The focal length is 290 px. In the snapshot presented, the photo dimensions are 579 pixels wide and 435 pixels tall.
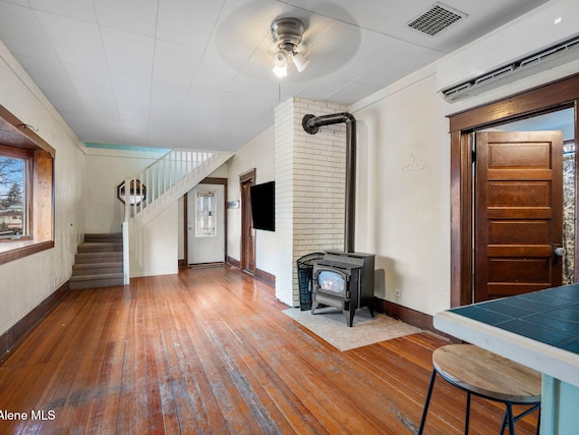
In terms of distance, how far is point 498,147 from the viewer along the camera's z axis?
3.02 meters

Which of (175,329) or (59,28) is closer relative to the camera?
(59,28)

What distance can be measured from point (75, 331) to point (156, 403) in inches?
74.7

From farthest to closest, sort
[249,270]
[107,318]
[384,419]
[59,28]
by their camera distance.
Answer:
[249,270], [107,318], [59,28], [384,419]

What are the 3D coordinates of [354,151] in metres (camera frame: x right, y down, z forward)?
(0.85, -0.87, 3.86)

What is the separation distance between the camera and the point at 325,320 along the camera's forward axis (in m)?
3.55

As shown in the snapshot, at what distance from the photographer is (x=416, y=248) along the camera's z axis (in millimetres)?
3370

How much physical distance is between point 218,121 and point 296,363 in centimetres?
390

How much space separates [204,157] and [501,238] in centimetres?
596

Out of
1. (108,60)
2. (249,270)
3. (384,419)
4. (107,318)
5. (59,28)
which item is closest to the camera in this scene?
(384,419)

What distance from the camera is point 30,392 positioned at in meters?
2.02

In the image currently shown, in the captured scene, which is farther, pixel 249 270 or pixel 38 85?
pixel 249 270

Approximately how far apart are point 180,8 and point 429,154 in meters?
2.72

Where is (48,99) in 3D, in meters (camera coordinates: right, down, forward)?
(-3.21, -1.57, 3.70)

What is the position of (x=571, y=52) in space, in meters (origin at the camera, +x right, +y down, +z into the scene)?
(1.94, -1.14, 2.10)

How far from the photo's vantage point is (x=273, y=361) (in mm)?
2566

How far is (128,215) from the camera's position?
5.77 m

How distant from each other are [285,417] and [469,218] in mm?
2460

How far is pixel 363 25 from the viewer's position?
2.44 metres

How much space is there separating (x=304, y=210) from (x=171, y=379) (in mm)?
2560

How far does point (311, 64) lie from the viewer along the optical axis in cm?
305

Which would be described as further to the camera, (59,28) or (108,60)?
(108,60)

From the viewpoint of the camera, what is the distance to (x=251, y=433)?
1710 millimetres
